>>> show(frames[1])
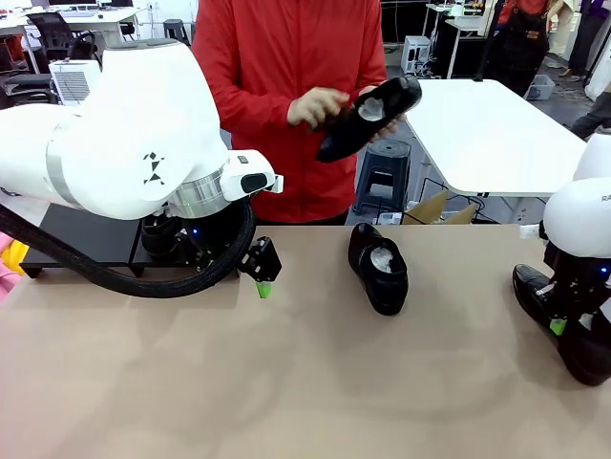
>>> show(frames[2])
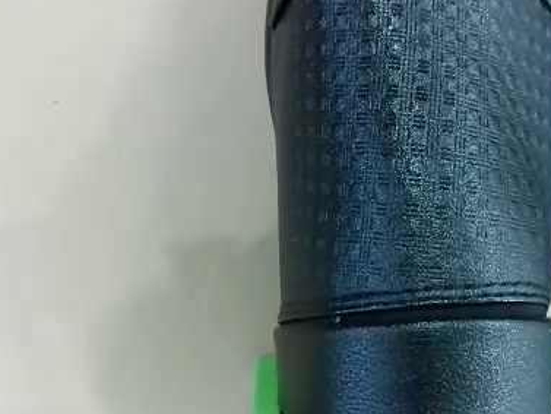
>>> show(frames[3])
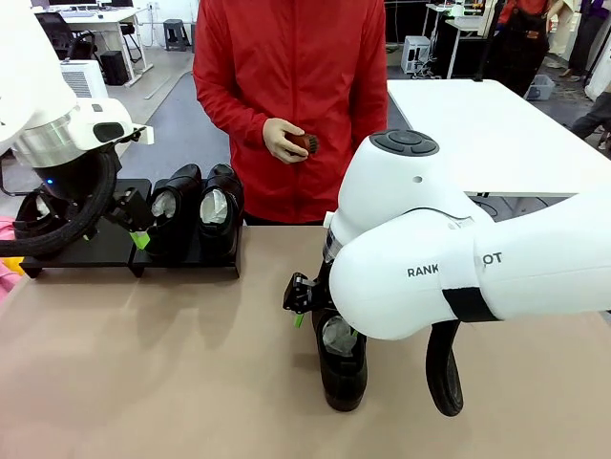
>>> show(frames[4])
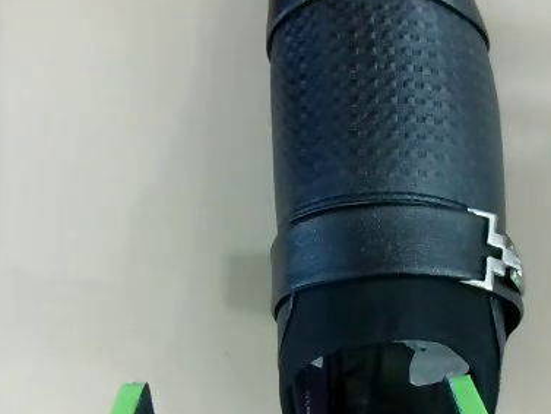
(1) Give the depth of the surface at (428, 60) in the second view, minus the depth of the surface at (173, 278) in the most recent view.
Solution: -0.151 metres
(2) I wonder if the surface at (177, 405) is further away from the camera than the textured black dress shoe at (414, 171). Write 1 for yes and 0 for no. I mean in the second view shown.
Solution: 1
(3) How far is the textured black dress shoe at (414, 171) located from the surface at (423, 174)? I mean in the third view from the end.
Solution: 0.002 metres
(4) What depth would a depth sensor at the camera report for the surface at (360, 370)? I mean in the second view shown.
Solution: 0.097 metres
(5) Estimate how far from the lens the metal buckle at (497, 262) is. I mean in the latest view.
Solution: 0.142 metres
